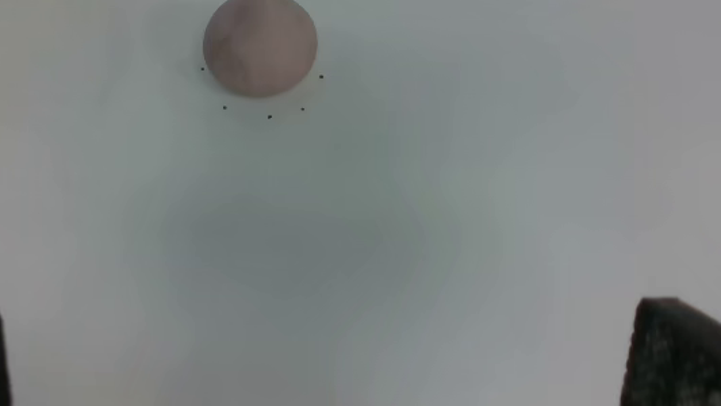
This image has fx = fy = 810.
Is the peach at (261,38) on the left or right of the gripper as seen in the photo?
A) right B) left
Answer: B) left
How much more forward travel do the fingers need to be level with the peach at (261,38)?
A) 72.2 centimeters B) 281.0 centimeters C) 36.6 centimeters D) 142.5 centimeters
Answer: C) 36.6 centimeters
